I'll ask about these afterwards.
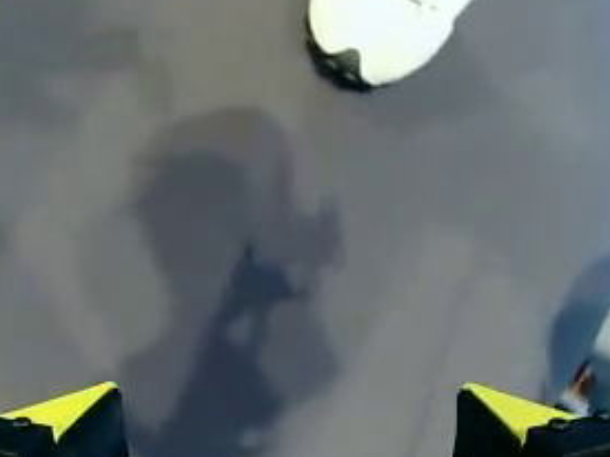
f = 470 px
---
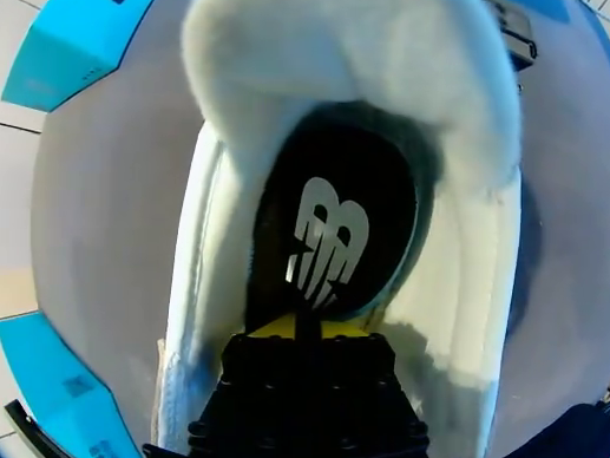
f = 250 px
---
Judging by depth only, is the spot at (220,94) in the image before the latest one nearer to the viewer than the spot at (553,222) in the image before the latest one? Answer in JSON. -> {"answer": true}
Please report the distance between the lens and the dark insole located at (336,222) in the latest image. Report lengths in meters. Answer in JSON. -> {"answer_m": 0.097}
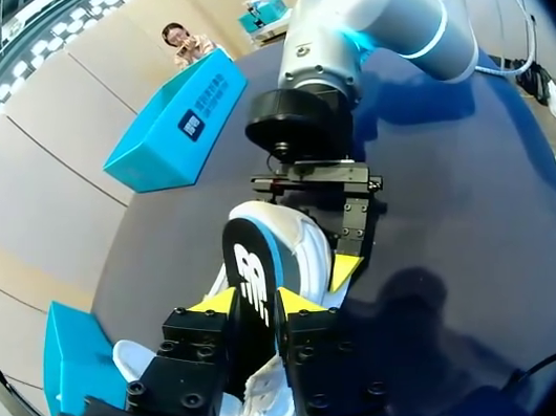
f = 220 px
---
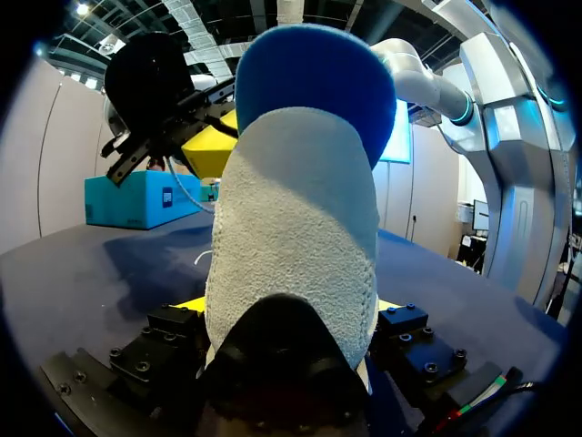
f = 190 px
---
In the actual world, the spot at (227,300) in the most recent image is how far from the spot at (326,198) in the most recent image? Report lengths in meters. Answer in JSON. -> {"answer_m": 0.052}
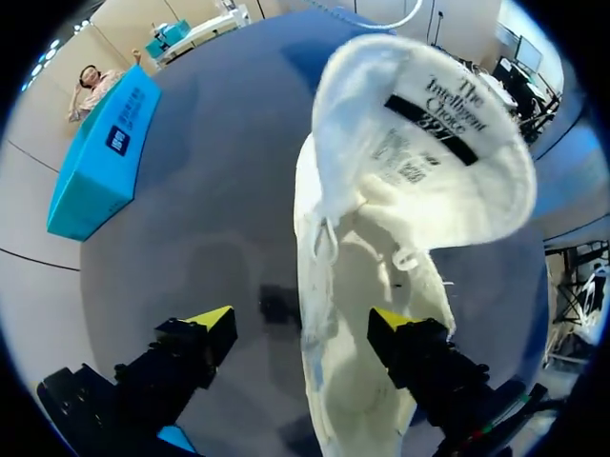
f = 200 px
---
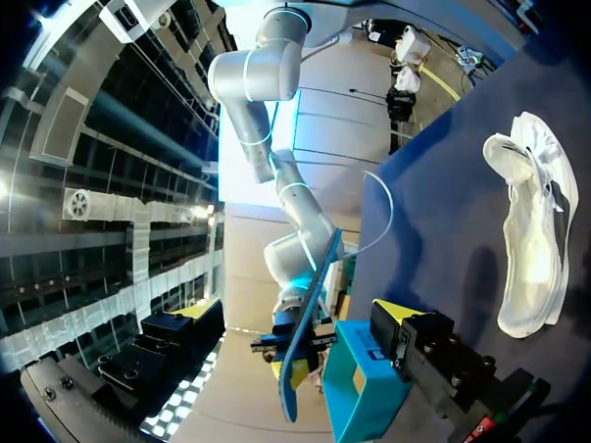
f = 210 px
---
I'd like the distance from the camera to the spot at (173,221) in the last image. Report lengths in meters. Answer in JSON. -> {"answer_m": 4.613}
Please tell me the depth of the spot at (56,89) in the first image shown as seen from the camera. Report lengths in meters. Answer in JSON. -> {"answer_m": 0.299}
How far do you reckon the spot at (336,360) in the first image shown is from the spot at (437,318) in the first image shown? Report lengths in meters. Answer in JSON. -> {"answer_m": 0.091}
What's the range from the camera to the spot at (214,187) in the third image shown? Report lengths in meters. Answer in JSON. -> {"answer_m": 0.387}
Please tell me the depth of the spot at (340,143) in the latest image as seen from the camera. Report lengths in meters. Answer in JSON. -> {"answer_m": 2.129}
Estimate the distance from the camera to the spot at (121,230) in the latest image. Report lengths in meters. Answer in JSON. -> {"answer_m": 3.096}
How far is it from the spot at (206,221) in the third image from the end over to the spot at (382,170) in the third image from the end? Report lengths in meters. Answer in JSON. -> {"answer_m": 1.792}
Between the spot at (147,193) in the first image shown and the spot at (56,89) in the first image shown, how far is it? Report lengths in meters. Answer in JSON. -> {"answer_m": 0.106}
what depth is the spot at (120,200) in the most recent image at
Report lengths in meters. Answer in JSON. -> {"answer_m": 2.823}
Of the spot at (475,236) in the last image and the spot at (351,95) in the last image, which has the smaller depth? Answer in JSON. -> {"answer": "spot at (475,236) in the last image"}
